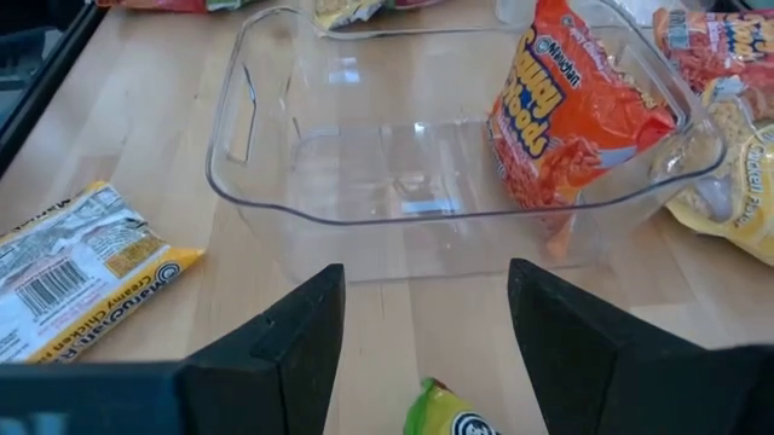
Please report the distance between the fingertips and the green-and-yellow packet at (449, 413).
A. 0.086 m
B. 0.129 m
A. 0.086 m

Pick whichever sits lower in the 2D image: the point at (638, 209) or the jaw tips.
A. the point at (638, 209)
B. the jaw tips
B. the jaw tips

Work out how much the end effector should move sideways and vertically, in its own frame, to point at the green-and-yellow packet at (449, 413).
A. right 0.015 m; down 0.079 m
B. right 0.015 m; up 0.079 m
A. right 0.015 m; down 0.079 m

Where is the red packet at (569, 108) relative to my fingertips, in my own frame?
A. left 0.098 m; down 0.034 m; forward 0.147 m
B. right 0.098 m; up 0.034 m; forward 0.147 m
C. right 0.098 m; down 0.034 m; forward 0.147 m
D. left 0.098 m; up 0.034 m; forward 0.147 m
B. right 0.098 m; up 0.034 m; forward 0.147 m

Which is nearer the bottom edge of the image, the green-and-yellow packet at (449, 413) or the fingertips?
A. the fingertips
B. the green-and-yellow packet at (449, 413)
B. the green-and-yellow packet at (449, 413)

